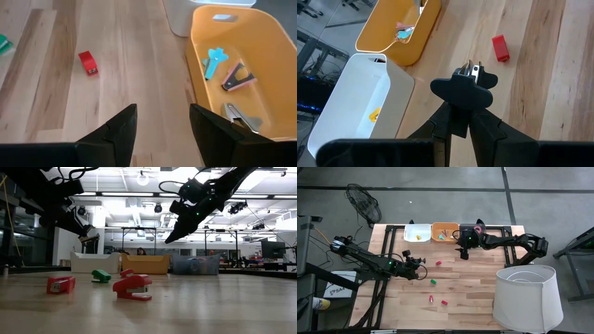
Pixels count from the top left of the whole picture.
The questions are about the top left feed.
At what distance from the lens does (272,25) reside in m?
0.24

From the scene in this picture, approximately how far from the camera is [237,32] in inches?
10.79

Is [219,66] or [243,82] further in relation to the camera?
[219,66]

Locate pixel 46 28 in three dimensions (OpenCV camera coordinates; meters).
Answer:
(-0.188, -0.097, 0.264)

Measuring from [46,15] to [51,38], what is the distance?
6.0cm

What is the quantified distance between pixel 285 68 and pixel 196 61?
0.13 m

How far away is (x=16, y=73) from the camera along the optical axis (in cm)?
21.8

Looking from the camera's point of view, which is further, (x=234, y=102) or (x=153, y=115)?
(x=234, y=102)

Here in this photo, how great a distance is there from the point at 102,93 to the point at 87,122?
0.05 m

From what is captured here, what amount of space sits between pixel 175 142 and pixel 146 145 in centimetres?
3.9

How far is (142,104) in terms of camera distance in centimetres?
22.4

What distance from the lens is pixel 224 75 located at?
0.27 meters

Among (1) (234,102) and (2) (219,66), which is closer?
(1) (234,102)

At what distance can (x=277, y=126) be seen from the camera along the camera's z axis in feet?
0.73

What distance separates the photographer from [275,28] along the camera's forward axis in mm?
236

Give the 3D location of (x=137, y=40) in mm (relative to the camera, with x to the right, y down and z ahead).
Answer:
(-27, -81, 283)

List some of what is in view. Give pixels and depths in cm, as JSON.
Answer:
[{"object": "blue stapler remover", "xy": [214, 60], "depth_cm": 23.8}]

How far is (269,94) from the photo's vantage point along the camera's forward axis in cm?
24.5
